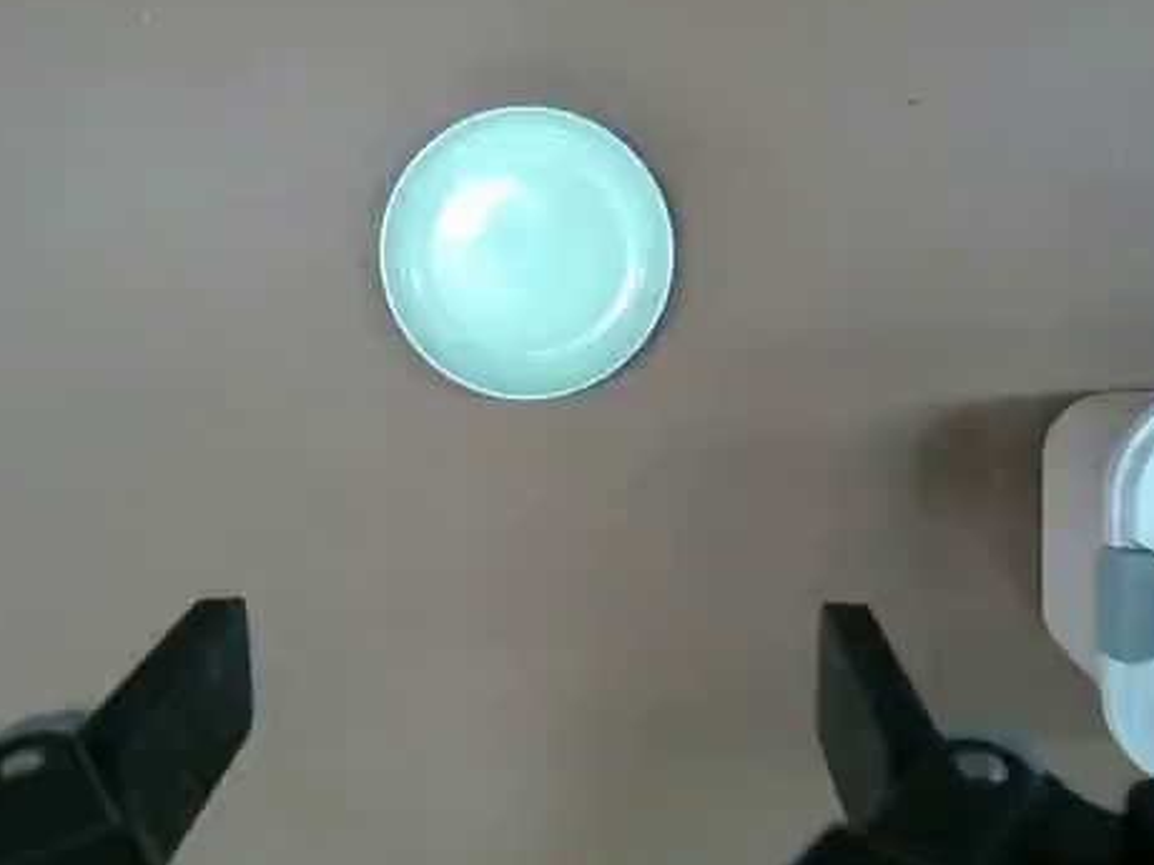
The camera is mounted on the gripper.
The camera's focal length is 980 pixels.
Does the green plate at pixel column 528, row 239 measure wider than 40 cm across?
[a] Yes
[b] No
[b] No
